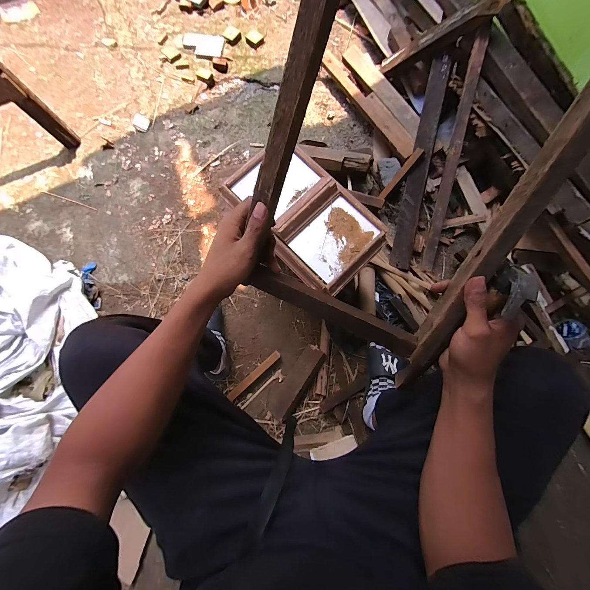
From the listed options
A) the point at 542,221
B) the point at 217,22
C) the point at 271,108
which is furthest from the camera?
the point at 217,22

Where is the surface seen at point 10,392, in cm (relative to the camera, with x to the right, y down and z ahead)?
(-86.7, 29.7, 78.2)

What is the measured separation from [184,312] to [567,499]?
1196 mm

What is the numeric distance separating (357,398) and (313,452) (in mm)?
289

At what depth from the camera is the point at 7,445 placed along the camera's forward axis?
711 millimetres

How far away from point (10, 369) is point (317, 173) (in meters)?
1.077

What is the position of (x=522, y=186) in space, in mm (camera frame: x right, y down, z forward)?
(227, -109, 257)

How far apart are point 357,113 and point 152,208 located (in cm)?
86.2

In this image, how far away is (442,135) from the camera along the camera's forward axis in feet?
2.907

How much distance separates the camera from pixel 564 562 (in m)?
0.777

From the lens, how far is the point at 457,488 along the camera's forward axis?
0.979 ft

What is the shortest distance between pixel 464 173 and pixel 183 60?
1229 millimetres

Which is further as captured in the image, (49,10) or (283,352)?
(49,10)

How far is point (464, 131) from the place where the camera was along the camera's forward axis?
0.765 m

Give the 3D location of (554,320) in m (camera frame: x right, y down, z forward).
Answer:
(0.807, 0.081, 0.800)

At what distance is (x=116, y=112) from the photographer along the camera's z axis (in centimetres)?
105.8

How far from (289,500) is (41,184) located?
1.364 meters

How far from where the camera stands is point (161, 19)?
1147 mm

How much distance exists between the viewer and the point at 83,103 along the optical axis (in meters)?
1.079

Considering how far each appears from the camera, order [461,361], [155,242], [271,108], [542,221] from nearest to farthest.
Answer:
[461,361] → [542,221] → [155,242] → [271,108]

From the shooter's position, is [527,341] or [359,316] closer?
[359,316]

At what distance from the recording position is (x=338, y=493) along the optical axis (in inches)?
15.74

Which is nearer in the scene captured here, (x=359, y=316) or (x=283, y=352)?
(x=359, y=316)
